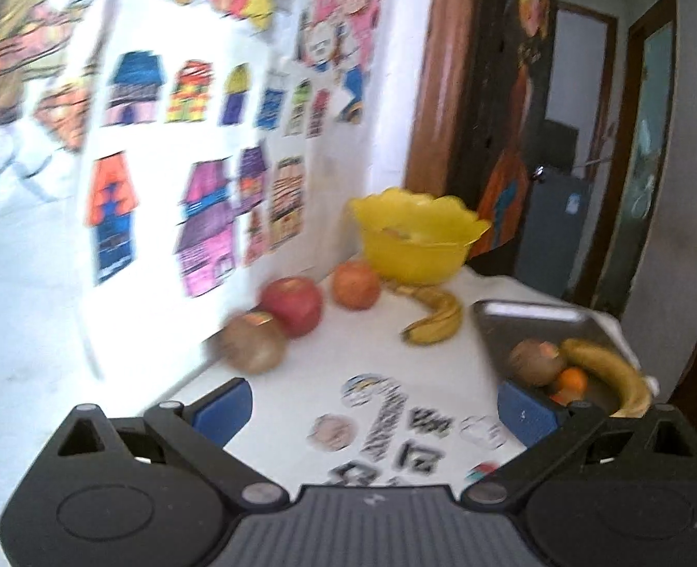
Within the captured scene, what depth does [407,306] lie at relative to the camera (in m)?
0.530

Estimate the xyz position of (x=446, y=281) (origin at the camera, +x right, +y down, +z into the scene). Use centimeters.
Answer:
(16.4, -0.3, 63.1)

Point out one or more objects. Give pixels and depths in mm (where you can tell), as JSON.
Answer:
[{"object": "orange-red apple", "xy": [356, 286], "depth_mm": 484}, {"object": "red apple", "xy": [293, 304], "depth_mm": 395}, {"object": "loose banana", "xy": [438, 317], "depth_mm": 447}, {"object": "yellow bowl", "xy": [417, 234]}]

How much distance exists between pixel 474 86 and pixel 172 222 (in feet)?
2.545

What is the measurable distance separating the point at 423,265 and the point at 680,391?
965 mm

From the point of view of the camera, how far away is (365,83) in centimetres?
56.2

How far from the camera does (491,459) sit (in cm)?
27.4

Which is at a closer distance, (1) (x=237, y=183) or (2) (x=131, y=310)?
(2) (x=131, y=310)

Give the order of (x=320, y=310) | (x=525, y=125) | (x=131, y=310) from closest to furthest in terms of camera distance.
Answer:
(x=131, y=310) < (x=320, y=310) < (x=525, y=125)

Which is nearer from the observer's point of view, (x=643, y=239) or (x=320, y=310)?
(x=320, y=310)

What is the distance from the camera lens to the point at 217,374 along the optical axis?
1.091 feet

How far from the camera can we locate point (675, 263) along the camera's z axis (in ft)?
3.513

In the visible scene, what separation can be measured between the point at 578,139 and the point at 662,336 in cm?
151.6

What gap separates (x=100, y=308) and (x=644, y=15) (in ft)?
8.845

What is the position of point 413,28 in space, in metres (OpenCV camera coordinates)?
(0.112, -0.470, 0.590)

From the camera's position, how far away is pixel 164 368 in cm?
28.6

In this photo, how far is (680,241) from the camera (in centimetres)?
104.8

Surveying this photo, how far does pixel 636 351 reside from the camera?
127.9 centimetres
